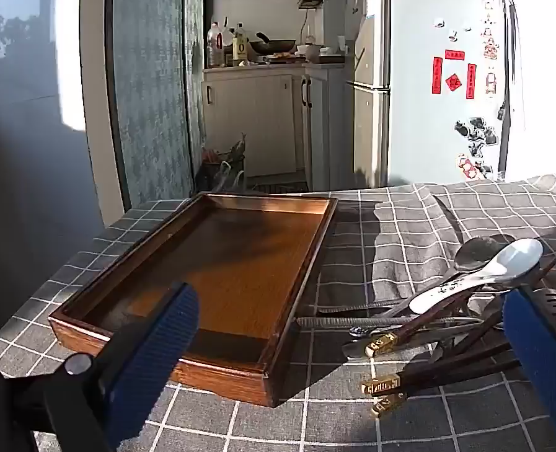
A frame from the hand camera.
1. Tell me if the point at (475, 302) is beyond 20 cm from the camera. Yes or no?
yes
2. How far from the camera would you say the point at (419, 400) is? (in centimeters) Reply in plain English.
The picture puts the point at (419, 400) at a depth of 20.2 cm.
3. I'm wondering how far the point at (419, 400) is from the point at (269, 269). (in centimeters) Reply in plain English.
The actual distance between the point at (269, 269) and the point at (419, 400) is close to 18.0 cm.
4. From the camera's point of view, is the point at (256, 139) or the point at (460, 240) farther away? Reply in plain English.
Of the point at (460, 240) and the point at (256, 139), the more remote from the camera is the point at (256, 139).
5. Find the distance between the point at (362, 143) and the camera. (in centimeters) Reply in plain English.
Looking through the camera, the point at (362, 143) is about 105.4 cm away.
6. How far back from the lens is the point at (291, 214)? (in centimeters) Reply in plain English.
Seen from the camera, the point at (291, 214) lies at a depth of 45.4 cm.
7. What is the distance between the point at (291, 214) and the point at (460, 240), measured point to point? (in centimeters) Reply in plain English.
The segment joining the point at (291, 214) and the point at (460, 240) has a length of 19.7 cm.
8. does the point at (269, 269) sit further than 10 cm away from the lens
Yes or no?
yes
